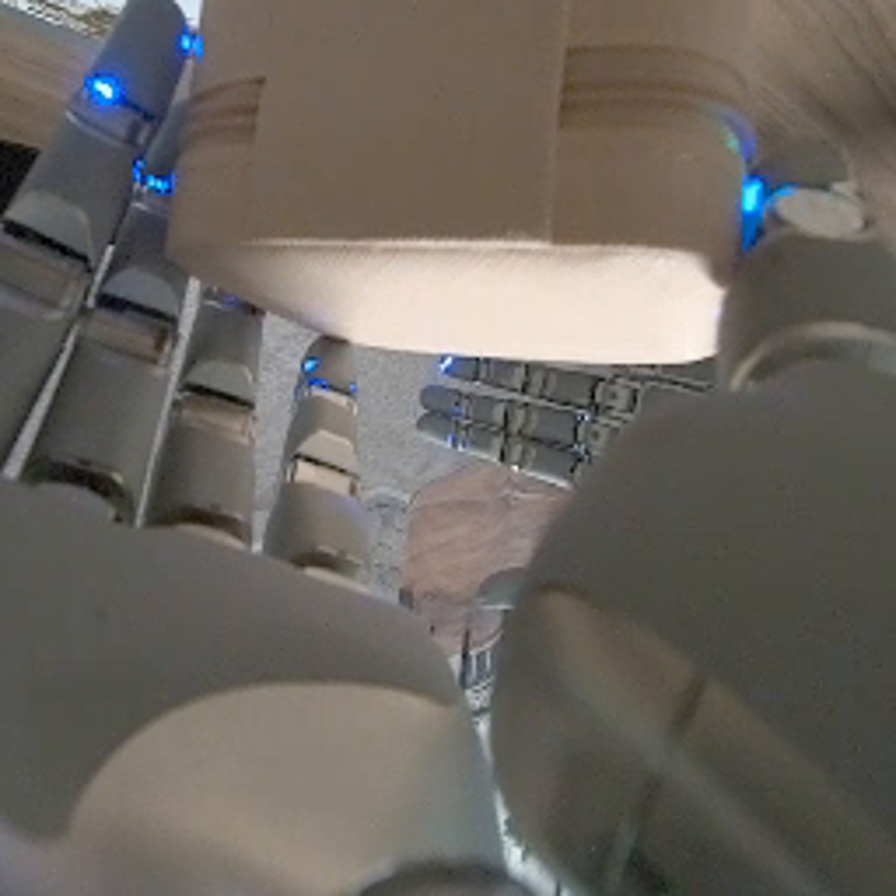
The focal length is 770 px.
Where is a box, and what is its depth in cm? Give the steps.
Position in the image: (449, 134)
Opposite edges: (189, 101), (726, 141)
Apparent span = √((726 − 189)² + (141 − 101)²) = 538 px
Actual span ≈ 8.0 cm
Distance = focal length × actual span / apparent span = 770 × 8.0 / 538 = 11.4 cm
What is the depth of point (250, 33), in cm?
12.3
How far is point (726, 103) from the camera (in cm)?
10.0
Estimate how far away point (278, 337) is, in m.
0.72
